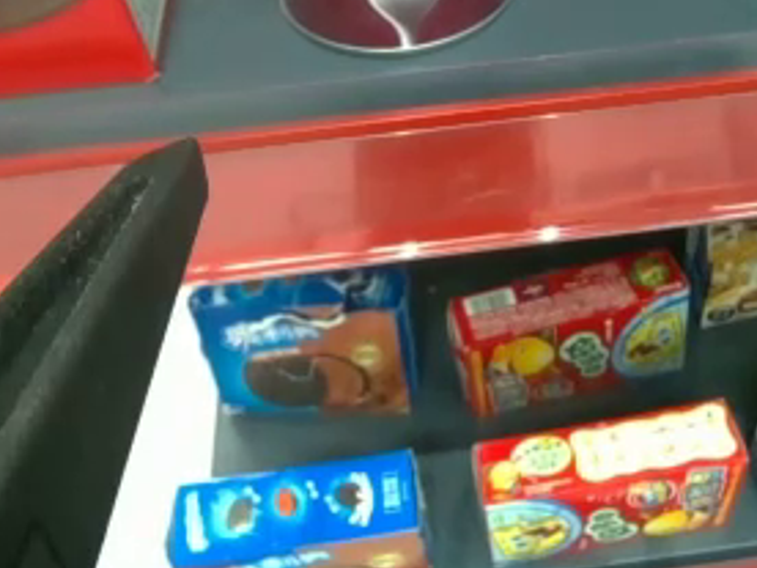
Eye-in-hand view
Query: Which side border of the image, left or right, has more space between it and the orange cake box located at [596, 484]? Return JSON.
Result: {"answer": "left"}
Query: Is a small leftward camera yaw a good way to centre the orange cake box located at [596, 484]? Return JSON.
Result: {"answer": "no"}
